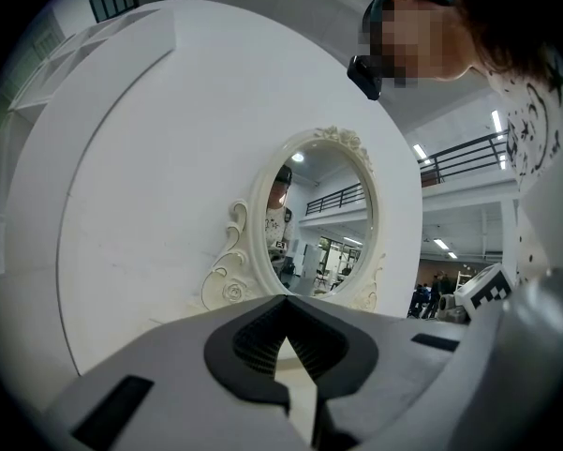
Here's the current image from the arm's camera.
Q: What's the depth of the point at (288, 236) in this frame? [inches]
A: 16.7 in
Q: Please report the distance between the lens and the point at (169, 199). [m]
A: 0.346 m
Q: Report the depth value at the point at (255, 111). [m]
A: 0.431 m
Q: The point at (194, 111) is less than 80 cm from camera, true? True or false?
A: True
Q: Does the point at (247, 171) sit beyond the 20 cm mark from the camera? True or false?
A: True
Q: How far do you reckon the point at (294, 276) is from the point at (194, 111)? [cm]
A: 65.3 cm
